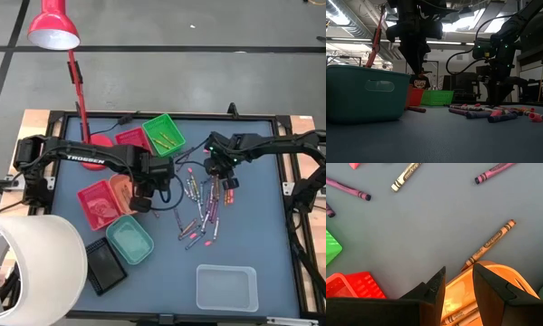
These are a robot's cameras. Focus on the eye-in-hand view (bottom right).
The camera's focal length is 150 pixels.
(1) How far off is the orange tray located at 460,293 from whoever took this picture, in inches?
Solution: That's 7.8 inches.
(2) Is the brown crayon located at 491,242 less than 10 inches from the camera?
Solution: Yes
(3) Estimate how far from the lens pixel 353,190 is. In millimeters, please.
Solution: It's about 198 millimeters away.
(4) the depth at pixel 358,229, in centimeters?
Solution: About 21.2 centimeters from the camera.
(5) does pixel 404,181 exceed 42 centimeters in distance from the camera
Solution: No
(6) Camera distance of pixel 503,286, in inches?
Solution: About 2.7 inches from the camera.
